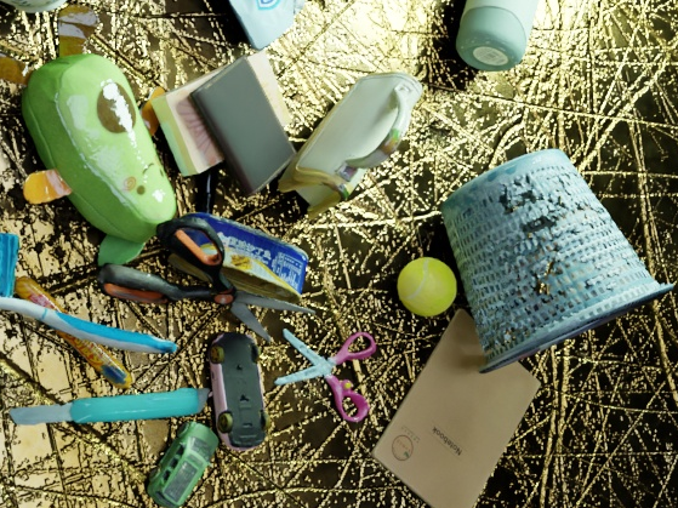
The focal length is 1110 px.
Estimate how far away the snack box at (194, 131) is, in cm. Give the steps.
Edges: (172, 154), (285, 104)
True span ≈ 12.8 cm
Span in pixels = √((285 − 172)² + (154 − 104)²) = 124 px
Depth = focal length × true span / span in pixels = 1110 × 12.8 / 124 = 114.6 cm
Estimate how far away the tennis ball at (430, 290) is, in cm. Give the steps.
Edges: (426, 256), (426, 317)
True span ≈ 6.8 cm
Span in pixels = 317 − 256 = 61 px
Depth = focal length × true span / span in pixels = 1110 × 6.8 / 61 = 123.7 cm
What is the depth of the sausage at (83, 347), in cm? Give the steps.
Edges: (16, 277), (130, 387)
True span ≈ 15.3 cm
Span in pixels = √((130 − 16)² + (387 − 277)²) = 158 px
Depth = focal length × true span / span in pixels = 1110 × 15.3 / 158 = 107.5 cm
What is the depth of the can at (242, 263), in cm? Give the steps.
Edges: (187, 232), (307, 267)
True span ≈ 12.8 cm
Span in pixels = √((307 − 187)² + (267 − 232)²) = 125 px
Depth = focal length × true span / span in pixels = 1110 × 12.8 / 125 = 113.7 cm
